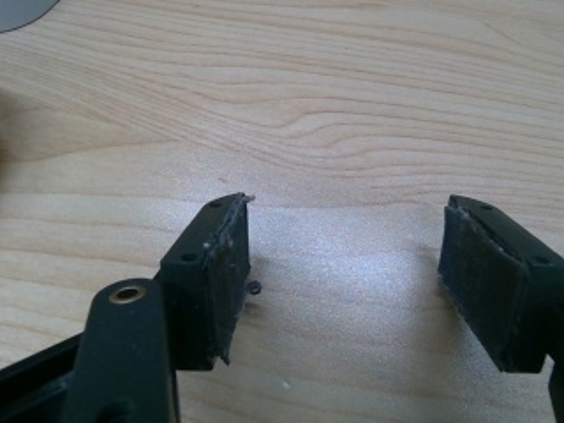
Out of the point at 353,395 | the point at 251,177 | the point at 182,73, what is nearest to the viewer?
the point at 353,395

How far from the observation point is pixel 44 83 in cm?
15.0

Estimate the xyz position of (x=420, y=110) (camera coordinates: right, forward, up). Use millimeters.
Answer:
(50, 133, 36)

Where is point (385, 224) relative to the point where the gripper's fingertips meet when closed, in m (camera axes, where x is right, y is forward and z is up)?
(0.012, 0.001, 0.002)

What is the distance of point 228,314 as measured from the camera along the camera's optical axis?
76 millimetres

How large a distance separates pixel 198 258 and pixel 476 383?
0.243 ft

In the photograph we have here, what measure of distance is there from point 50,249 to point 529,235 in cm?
12.3

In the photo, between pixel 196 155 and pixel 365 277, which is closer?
pixel 365 277

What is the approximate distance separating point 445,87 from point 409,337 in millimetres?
93

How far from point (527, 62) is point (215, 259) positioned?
0.146 metres

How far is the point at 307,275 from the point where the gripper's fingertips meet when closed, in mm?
17

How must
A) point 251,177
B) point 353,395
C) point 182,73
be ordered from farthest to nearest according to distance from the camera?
point 182,73 → point 251,177 → point 353,395

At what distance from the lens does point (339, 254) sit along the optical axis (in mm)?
108

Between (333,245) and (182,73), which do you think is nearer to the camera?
(333,245)

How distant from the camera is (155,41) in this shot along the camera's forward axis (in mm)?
159

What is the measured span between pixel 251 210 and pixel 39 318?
0.062m

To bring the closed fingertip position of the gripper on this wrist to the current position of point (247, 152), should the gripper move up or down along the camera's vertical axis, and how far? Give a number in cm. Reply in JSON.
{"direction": "up", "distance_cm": 2.6}

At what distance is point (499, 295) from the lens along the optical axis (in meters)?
0.068

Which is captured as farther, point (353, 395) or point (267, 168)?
point (267, 168)

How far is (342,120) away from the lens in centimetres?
13.3

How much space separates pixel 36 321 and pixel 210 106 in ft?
0.276

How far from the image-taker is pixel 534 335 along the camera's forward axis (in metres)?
0.064

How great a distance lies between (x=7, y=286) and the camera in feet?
0.364

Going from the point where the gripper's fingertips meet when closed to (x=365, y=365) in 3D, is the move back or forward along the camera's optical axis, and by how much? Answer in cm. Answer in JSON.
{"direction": "back", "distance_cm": 1.8}

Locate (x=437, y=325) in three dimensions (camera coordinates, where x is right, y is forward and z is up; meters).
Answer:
(0.041, 0.097, -0.030)

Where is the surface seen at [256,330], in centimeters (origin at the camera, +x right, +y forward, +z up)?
(-0.6, 10.0, -3.1)

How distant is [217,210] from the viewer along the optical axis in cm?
8.4
